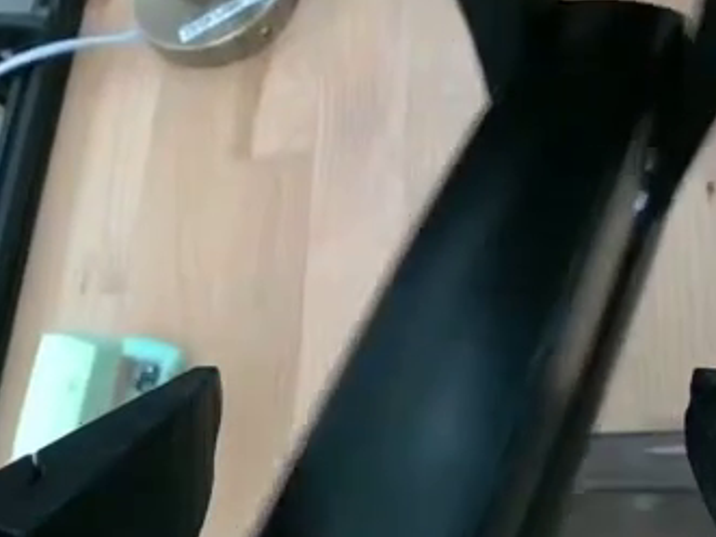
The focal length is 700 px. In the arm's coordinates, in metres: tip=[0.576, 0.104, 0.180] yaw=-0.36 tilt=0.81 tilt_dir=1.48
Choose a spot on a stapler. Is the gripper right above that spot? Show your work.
Stapler: pixel (552, 241)
Where the gripper would land: (446, 389)
Offset right in the image ≈ 0.018 m
Offset up in the image ≈ 0.023 m
Image right, in the arm's axes = (cos(yaw), sin(yaw)) = (cos(-0.36), sin(-0.36)) = (0.936, -0.352)
Image up, in the arm's axes = (-sin(yaw), cos(yaw)) = (0.352, 0.936)
Move = offset right * image right + offset up * image up = 0.018 * (0.936, -0.352) + 0.023 * (0.352, 0.936) = (0.025, 0.015) m
Goal = tip + move = (0.576, 0.104) + (0.025, 0.015) = (0.601, 0.119) m
Distance to move = sqrt(0.025^2 + 0.015^2) = 0.029 m
Lined up (within 0.02 m)? 0.029 >= 0.02, so no
